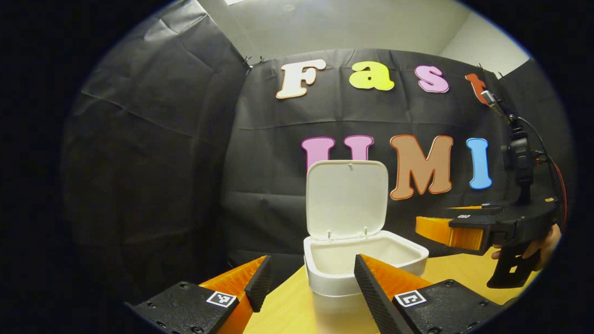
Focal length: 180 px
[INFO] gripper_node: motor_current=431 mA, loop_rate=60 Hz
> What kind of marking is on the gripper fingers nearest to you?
Each one has a square black-and-white marker tag on it.
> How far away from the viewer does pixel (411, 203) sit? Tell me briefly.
It's about 59.7 centimeters away.
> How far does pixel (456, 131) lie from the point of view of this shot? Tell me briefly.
Its depth is about 51.9 centimeters.
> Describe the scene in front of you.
A white container with its hinged lid raised sits on a yellowish table, with your black and orange gripper fingers in the foreground. Behind it, black sheeting covers the walls and colorful letters are stuck on it. Another black and orange gripper is visible on the right, with part of a hand near it.
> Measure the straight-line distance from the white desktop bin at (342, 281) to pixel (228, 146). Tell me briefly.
Close to 82.2 centimeters.
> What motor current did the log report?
431 mA
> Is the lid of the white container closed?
No, it's open.
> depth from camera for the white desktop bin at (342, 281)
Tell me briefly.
Close to 17.4 centimeters.
